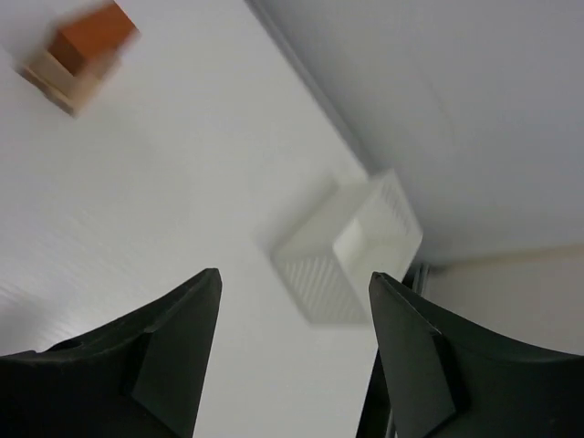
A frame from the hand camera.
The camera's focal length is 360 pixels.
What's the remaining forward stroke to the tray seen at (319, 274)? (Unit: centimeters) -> 15.3 cm.
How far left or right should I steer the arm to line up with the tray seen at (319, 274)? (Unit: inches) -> 1.2 in to the right.
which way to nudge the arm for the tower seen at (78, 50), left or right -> Left.
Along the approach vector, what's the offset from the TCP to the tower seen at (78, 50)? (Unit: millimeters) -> 187 mm.
